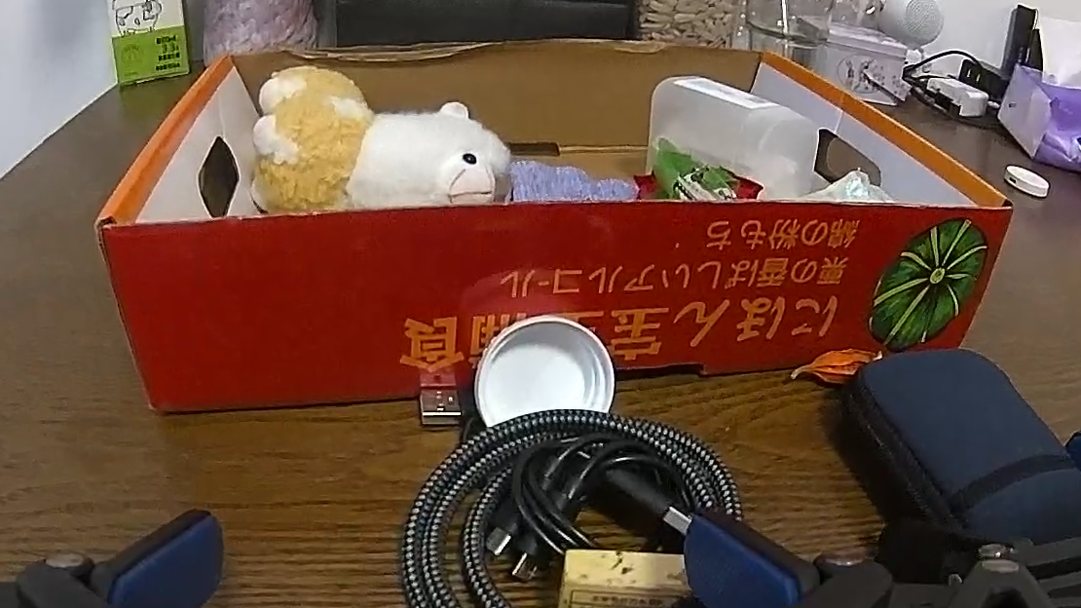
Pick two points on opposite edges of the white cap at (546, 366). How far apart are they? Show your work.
Actual size: about 4.3 cm
Endpoints: (473, 376), (610, 359)
Apparent size = sqrt((610 - 473)^2 + (376 - 359)^2) = 138 px
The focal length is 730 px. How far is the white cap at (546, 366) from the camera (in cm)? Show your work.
Depth = focal length * actual size / apparent size = 730 * 4.3 / 138 = 22.7 cm
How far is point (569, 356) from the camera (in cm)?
22.0
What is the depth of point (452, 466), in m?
0.196
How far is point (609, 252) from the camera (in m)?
0.214
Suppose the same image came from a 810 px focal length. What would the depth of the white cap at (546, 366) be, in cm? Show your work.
Depth = focal length * actual size / apparent size = 810 * 4.3 / 138 = 25.2 cm
